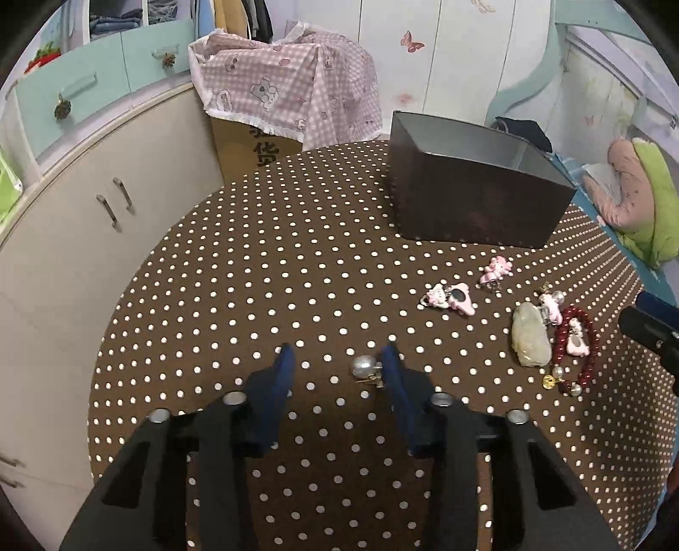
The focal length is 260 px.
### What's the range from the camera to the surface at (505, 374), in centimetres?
12.1 cm

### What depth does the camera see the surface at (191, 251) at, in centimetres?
17.5 cm

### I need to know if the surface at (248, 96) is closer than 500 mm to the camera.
no

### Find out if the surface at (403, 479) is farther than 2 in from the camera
yes

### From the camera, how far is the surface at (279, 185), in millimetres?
226 mm

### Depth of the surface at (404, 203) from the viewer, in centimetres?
17.0 cm

